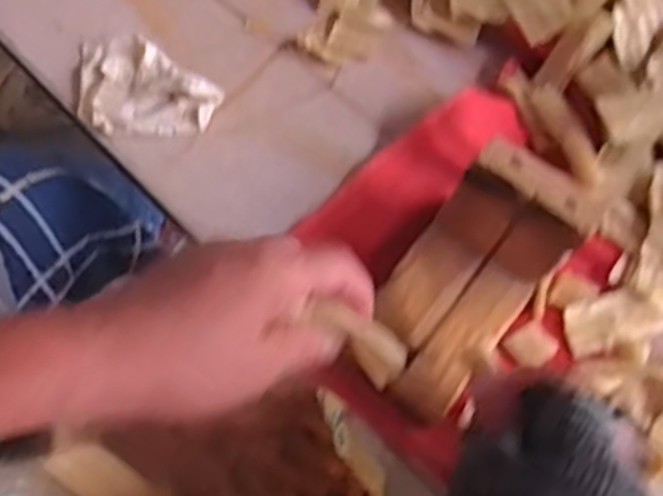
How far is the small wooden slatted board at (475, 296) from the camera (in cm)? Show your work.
Edges: (554, 170), (385, 391)
Physical size ≈ 12.9 cm
Size in pixels = √((554 - 385)² + (391 - 170)²) = 278 px
Focal length ≈ 830 px
Distance = focal length · physical size / size in pixels = 830 · 12.9 / 278 = 38.5 cm
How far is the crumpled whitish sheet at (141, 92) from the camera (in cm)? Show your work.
Edges: (75, 92), (224, 92)
Physical size ≈ 8.7 cm
Size in pixels = 224 - 75 = 149 px
Distance = focal length · physical size / size in pixels = 830 · 8.7 / 149 = 48.5 cm
